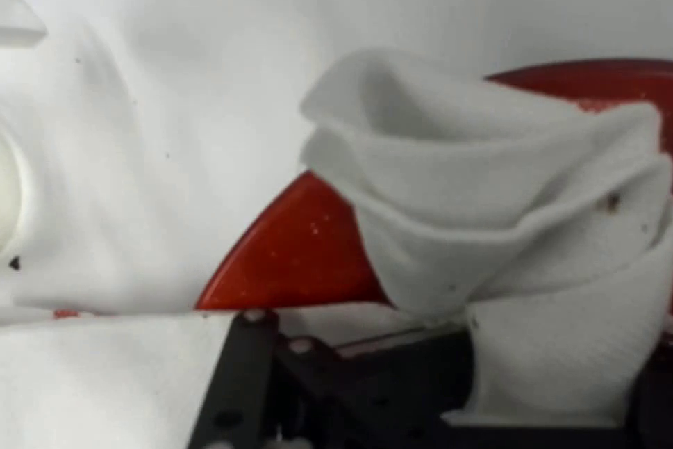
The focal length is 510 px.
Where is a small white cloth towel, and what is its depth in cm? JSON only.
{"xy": [503, 185], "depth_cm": 11.8}
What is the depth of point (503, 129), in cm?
11.9
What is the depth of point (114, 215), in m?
0.189
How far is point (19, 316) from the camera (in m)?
0.194
